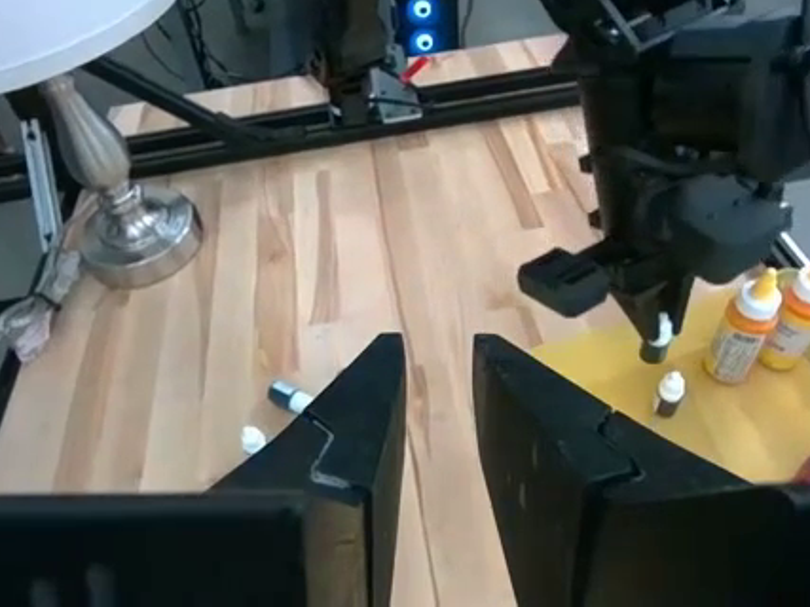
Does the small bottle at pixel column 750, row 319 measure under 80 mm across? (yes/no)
Yes.

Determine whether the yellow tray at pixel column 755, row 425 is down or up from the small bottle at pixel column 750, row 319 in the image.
Down.

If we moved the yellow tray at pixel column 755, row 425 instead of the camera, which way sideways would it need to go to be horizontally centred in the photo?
Left.

